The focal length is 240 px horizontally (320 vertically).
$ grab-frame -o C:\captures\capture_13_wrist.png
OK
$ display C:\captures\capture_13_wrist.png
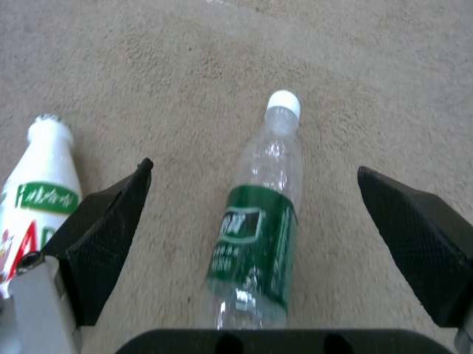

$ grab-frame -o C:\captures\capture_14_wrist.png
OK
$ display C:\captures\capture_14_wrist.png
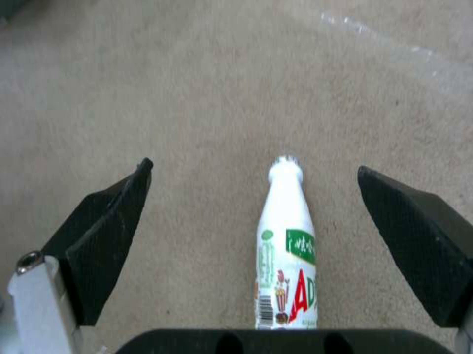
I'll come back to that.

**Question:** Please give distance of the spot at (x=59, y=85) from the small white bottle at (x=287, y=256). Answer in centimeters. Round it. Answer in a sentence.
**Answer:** It's about 34 cm.

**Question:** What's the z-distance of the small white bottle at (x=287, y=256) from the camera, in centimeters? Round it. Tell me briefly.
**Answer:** Roughly 19 cm.

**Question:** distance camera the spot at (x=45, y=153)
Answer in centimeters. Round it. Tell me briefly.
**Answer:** Close to 29 cm.

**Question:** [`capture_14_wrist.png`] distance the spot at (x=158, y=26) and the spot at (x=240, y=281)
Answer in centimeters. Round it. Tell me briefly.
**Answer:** Estimated: 29 cm.

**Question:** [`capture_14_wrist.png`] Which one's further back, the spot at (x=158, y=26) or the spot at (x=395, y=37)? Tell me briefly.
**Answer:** Probably the spot at (x=158, y=26).

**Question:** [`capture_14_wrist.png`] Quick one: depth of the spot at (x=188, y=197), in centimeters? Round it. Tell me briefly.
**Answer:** Roughly 25 cm.

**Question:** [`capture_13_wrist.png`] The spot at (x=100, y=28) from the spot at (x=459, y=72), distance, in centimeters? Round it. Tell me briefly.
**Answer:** 43 cm

